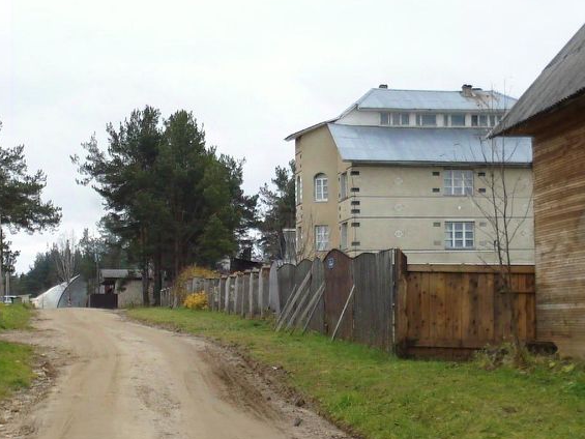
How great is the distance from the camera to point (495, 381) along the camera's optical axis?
15563 millimetres

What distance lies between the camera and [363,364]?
18770 mm

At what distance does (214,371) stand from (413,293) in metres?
4.13

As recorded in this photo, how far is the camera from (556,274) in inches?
793

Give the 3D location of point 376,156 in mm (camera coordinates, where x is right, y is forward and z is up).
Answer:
(4187, 51326, 3155)

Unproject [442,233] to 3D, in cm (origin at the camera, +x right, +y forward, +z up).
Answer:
(749, 5150, -69)

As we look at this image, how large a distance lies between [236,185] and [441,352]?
179 ft

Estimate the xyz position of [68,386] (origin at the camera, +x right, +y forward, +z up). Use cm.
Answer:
(-378, 1707, -282)

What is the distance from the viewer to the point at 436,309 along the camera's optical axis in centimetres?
1979

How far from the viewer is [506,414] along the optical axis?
12482 millimetres

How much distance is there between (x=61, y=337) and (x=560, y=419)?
62.8 ft

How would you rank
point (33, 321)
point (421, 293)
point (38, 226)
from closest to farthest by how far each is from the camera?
1. point (421, 293)
2. point (33, 321)
3. point (38, 226)

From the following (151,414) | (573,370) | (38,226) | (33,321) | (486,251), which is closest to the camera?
(151,414)

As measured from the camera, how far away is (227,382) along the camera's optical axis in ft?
59.3

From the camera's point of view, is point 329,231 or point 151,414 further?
point 329,231

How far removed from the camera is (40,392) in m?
16.4

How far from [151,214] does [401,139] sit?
16307 millimetres

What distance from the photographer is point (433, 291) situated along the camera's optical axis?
19809 millimetres

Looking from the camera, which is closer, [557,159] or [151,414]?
[151,414]

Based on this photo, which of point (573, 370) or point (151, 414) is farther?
point (573, 370)

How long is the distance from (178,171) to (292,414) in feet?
154

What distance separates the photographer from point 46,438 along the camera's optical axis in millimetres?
11853

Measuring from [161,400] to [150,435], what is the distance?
327 cm
